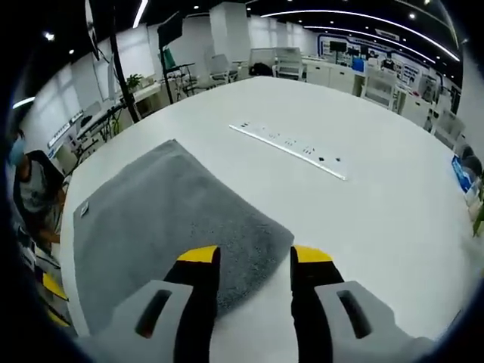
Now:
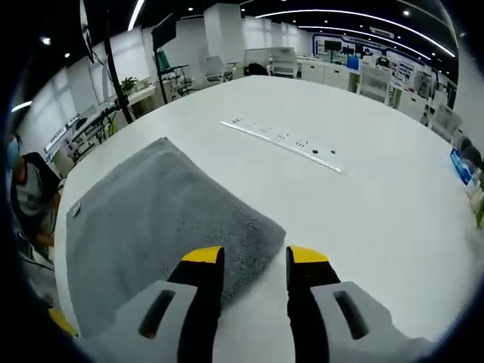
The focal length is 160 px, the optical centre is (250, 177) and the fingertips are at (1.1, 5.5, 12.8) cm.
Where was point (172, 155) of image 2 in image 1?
[182, 157]
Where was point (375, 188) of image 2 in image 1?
[376, 195]
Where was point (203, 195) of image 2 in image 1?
[215, 199]
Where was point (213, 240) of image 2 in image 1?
[227, 243]
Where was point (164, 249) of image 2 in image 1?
[178, 250]
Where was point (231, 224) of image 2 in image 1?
[244, 229]
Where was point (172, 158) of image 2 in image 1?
[183, 160]
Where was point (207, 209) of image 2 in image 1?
[220, 213]
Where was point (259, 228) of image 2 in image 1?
[270, 233]
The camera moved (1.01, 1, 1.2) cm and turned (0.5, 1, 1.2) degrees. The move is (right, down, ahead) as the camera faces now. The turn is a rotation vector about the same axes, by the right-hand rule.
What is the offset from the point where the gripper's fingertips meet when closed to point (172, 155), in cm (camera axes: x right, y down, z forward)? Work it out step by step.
In image 1: (182, 157)
Lens distortion: small
Corrected for the turn = (182, 157) rotated by (-0.5, -1, -1.2) degrees = (178, 160)
Disparity in x = 178 - 172 = 6 px, too small to triangulate
Depth ≈ 28.4 cm
Right of the camera ≈ -15.0 cm
Down from the camera ≈ -4.3 cm
From the fingertips = (right, down, depth) - fingertips = (-15.0, -4.3, 28.4) - (1.1, 5.5, 12.8) = (-16.1, -9.8, 15.6) cm
Between the fingers? no
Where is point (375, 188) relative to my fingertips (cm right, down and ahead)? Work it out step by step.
In image 1: (376, 195)
Lens distortion: too large to triangulate
Depth ≈ 19.0 cm
Right of the camera ≈ 19.3 cm
Down from the camera ≈ 1.7 cm
From the fingertips = (right, down, depth) - fingertips = (19.3, 1.7, 19.0) - (1.1, 5.5, 12.8) = (18.2, -3.8, 6.2) cm
Between the fingers? no
